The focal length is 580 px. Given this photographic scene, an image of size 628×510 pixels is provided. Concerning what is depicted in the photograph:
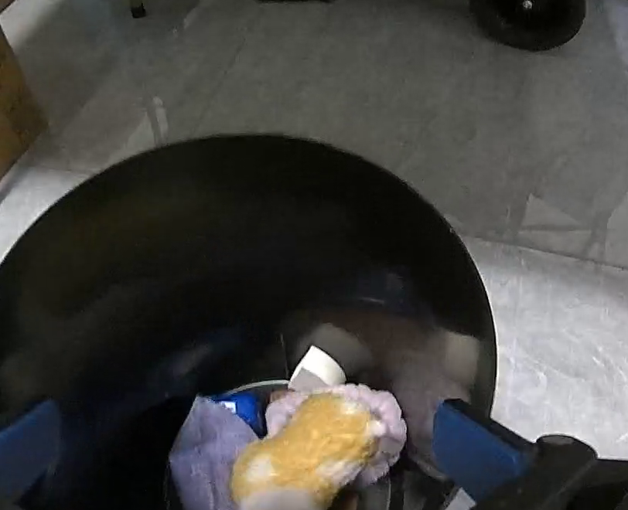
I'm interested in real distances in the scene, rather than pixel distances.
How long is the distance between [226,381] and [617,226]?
0.449 metres

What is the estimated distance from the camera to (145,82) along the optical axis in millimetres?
754

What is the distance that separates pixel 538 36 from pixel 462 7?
157mm

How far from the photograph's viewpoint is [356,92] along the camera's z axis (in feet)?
2.343

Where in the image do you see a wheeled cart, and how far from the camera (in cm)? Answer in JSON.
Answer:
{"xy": [524, 3], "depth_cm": 68.9}

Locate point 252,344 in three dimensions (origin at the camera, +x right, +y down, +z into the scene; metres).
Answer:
(-0.046, 0.067, 0.429)

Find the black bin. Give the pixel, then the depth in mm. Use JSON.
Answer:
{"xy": [168, 236], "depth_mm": 315}

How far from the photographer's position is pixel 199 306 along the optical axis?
1.219ft

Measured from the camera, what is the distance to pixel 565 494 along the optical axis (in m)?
0.075

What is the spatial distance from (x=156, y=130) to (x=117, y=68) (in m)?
0.171

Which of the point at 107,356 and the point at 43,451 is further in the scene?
the point at 107,356

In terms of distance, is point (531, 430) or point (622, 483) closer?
point (622, 483)

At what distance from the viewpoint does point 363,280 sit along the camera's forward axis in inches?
13.24

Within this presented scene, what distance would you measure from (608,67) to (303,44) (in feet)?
1.480

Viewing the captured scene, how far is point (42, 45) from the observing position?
2.765ft

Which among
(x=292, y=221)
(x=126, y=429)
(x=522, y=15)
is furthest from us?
(x=522, y=15)

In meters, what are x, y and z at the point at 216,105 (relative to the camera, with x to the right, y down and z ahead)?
(-0.123, -0.193, 0.714)

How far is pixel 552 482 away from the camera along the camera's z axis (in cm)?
7.7

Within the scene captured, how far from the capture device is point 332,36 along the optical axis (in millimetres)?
788
